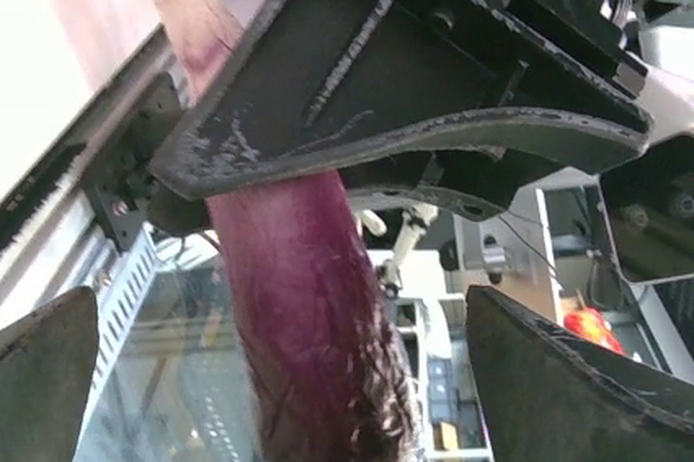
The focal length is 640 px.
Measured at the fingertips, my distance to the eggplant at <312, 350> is 14 mm.
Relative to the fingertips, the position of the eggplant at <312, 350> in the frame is lower.
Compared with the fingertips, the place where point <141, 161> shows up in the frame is higher.
